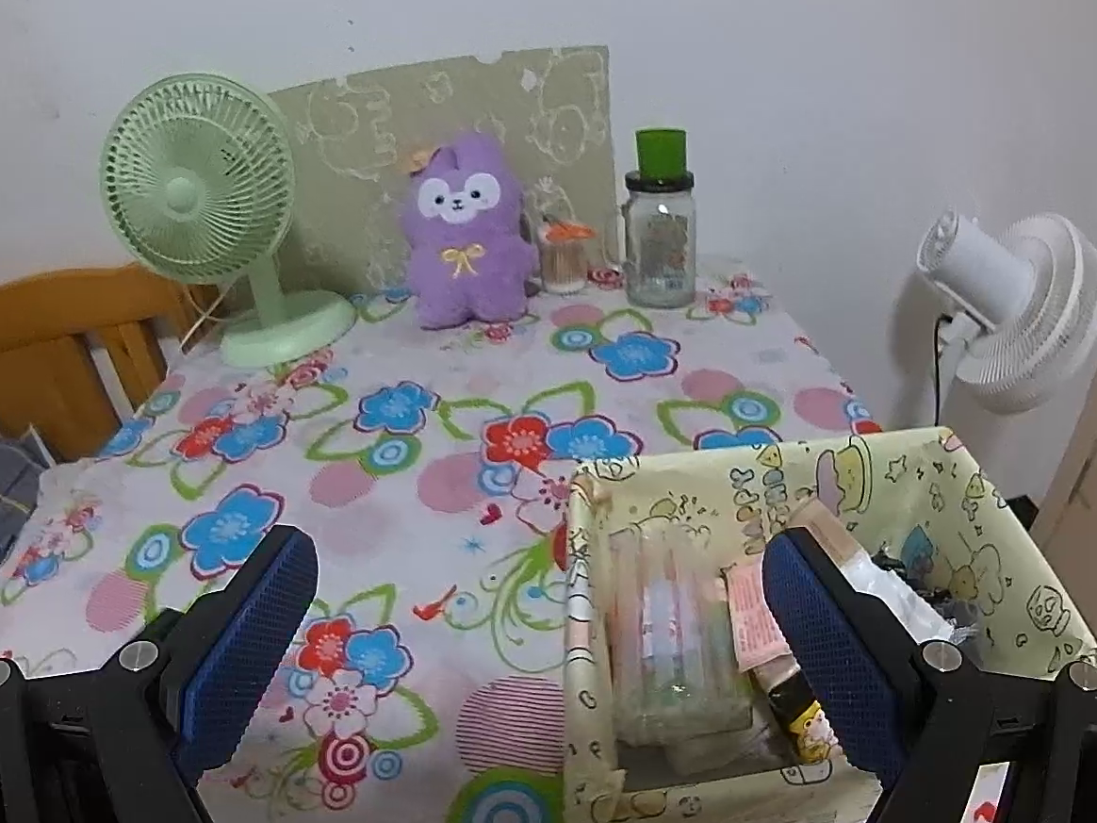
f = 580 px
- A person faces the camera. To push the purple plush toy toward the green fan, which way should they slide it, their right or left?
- right
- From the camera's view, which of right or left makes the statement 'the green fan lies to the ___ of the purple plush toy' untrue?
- right
